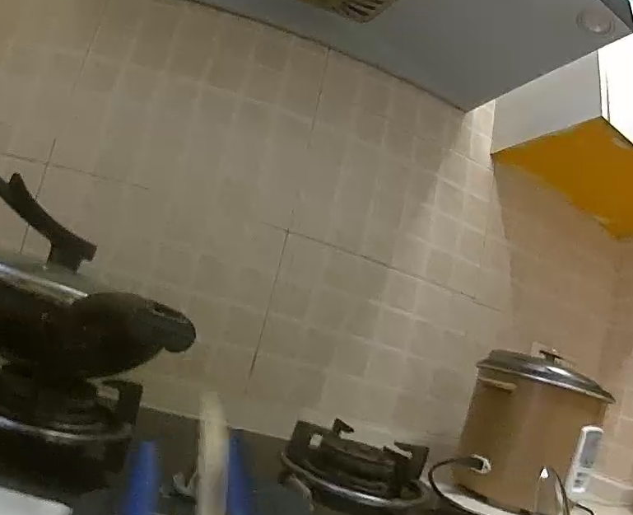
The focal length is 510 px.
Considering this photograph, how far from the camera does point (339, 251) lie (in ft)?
3.16

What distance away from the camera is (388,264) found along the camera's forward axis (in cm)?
100.2

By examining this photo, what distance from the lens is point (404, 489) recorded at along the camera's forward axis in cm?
63.8

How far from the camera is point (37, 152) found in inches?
30.49

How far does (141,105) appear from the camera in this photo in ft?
2.79

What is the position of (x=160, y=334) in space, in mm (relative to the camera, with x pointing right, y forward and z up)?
(-89, 279, -44)

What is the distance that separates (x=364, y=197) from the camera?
99.2cm

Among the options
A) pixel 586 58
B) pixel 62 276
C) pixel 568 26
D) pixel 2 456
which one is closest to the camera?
pixel 2 456

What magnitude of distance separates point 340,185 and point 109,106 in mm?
452

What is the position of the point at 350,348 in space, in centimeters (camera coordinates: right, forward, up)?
(6.7, 95.8, -17.1)

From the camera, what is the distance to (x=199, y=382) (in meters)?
0.85

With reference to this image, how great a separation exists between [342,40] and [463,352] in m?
0.68

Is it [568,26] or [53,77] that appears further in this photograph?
[53,77]

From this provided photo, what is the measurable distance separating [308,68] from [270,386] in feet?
2.04

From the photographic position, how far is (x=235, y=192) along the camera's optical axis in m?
0.90

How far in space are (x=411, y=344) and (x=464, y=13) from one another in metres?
0.64

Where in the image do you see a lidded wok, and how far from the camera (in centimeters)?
(60, 308), 40.0 centimeters

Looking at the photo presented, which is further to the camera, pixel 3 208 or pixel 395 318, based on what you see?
pixel 395 318
